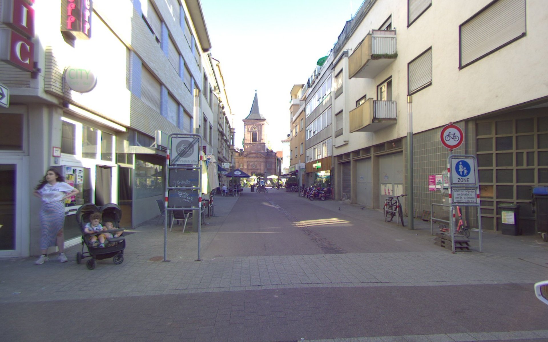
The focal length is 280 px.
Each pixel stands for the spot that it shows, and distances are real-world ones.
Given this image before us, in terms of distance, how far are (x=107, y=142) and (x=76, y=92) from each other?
3109 millimetres

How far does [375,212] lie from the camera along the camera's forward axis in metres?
14.0

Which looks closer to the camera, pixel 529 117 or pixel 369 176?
pixel 529 117

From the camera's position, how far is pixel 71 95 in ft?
20.2

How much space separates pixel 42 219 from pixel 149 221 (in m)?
5.00

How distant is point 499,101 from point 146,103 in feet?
38.3

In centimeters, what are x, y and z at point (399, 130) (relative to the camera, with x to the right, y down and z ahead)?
(598, -198, 1360)

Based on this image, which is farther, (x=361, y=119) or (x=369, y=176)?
(x=369, y=176)

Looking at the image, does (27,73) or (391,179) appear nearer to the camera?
(27,73)

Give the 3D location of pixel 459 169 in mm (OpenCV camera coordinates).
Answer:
(4296, -87, 6586)

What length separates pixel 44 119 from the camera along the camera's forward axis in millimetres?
5878

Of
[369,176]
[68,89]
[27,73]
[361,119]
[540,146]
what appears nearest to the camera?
[27,73]

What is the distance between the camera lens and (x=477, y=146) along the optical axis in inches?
375

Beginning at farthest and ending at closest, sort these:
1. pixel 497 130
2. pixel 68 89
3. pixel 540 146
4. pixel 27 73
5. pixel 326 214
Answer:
1. pixel 326 214
2. pixel 497 130
3. pixel 540 146
4. pixel 68 89
5. pixel 27 73

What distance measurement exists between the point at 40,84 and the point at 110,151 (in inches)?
157

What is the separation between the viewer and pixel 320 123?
93.2 feet

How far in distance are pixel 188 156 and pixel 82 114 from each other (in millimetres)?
3468

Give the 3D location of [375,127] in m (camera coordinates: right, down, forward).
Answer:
(5.66, -2.48, 16.02)

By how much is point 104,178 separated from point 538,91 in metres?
12.4

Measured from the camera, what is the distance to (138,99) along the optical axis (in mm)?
9976

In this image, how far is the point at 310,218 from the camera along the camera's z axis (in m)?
11.7

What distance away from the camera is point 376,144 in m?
16.9

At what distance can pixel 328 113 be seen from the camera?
84.6ft
